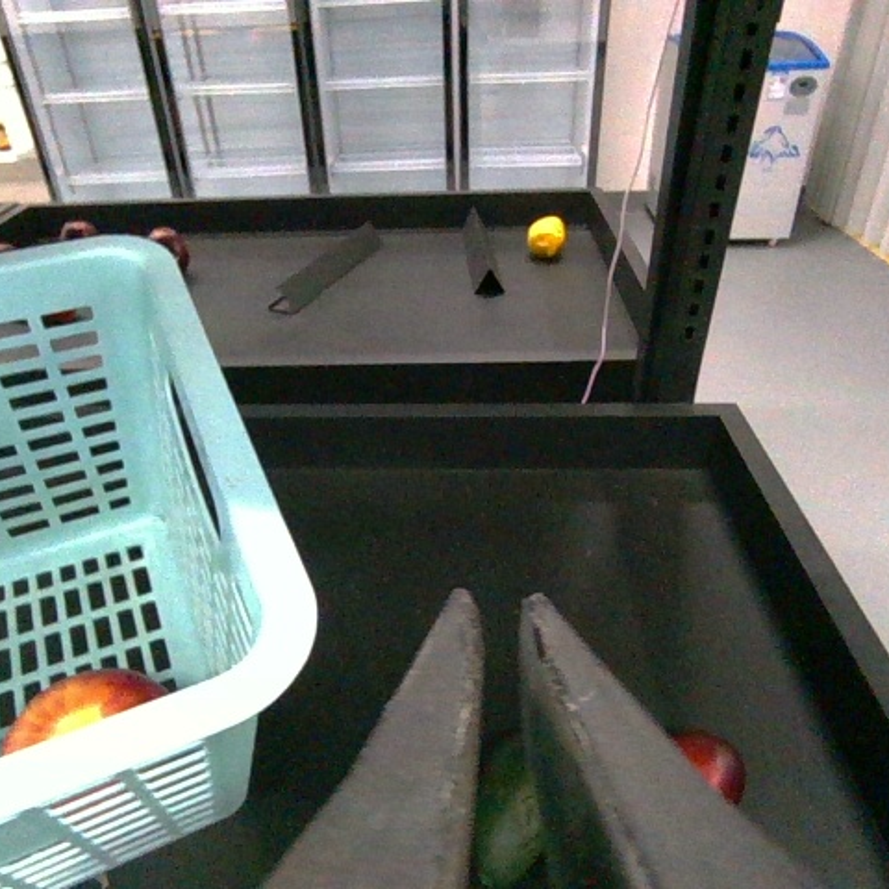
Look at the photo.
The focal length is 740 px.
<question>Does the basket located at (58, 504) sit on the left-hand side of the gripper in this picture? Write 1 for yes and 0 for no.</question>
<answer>1</answer>
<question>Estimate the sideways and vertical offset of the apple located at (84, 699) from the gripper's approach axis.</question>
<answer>Left by 16.9 cm; down by 19.5 cm.</answer>
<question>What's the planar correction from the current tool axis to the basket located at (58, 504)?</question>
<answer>Left by 24.5 cm; down by 18.8 cm.</answer>
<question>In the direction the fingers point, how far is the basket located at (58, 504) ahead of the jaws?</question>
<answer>About 30.4 cm.</answer>
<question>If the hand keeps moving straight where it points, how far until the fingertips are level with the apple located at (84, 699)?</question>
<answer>About 15.7 cm.</answer>
